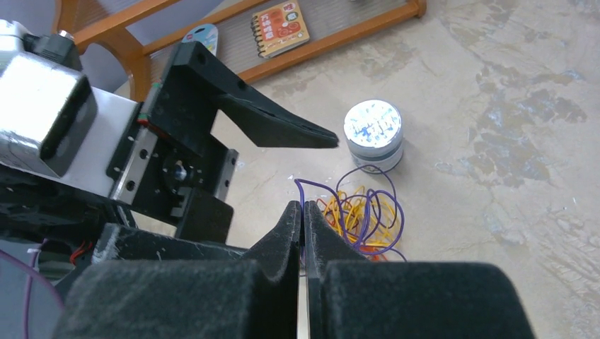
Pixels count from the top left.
1. Straight-line distance, point column 82, row 165 to point column 135, row 64? (in centimeters) No need to be exact. Number only.
47
2. Which is closest to the camera between point column 500, row 166 and point column 368, row 31?
point column 500, row 166
3. Is it the case that point column 135, row 64 is closer to the camera than point column 223, row 150? Reply YES or NO.
NO
4. Find the distance between point column 277, row 263 and the camera. (in centimeters) No need to be exact. Number only.
8
